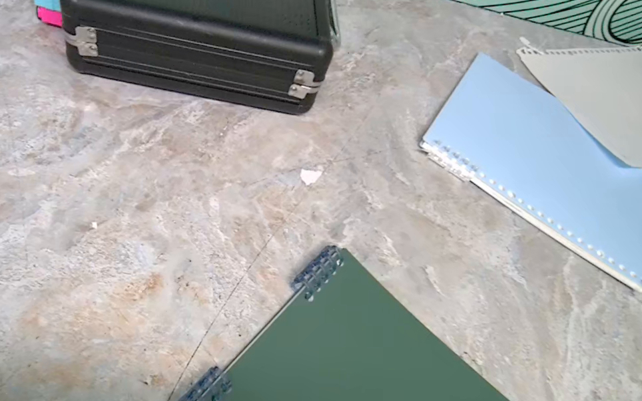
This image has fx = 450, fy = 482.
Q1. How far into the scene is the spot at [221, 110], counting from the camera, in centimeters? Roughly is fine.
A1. 38cm

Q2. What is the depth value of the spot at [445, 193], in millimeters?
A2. 423mm

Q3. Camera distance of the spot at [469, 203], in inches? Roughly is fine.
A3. 17in

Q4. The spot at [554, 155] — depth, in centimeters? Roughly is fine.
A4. 51cm

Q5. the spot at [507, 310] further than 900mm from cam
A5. no

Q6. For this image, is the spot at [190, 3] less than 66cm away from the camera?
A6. yes

